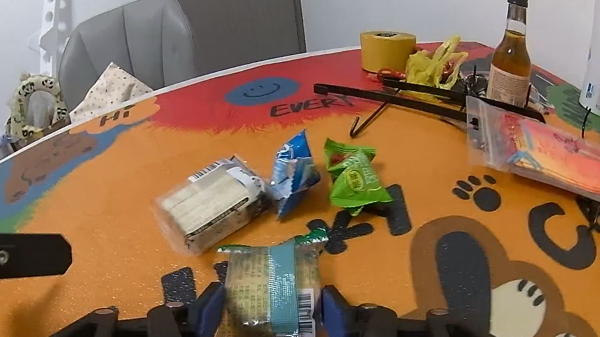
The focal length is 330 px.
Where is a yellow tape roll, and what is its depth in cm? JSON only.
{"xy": [385, 49], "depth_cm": 37.7}
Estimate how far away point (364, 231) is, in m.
0.204
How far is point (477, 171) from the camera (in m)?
0.231
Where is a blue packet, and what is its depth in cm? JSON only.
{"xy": [295, 174], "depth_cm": 20.8}
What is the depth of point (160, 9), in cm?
82.8
